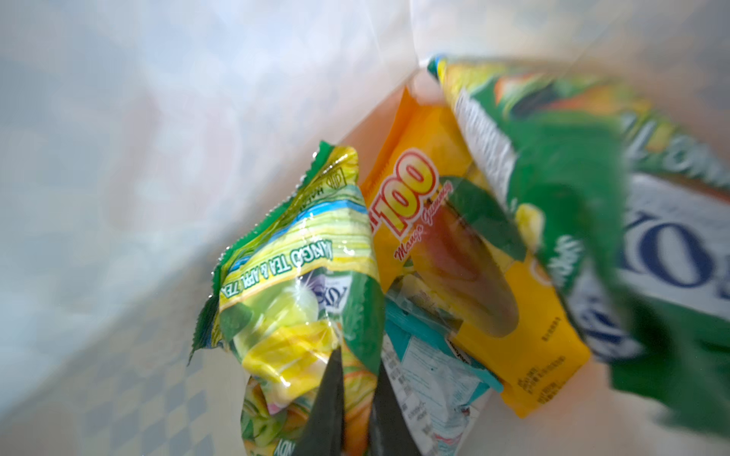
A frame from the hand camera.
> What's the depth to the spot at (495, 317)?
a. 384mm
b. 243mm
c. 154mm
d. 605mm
c.
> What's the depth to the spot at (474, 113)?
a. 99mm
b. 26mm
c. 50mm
a.
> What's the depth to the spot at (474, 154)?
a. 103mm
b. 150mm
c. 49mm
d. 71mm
a.
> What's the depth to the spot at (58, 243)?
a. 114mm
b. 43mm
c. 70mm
c.
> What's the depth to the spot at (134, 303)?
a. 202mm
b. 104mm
b.
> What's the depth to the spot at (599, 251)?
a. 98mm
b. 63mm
b.
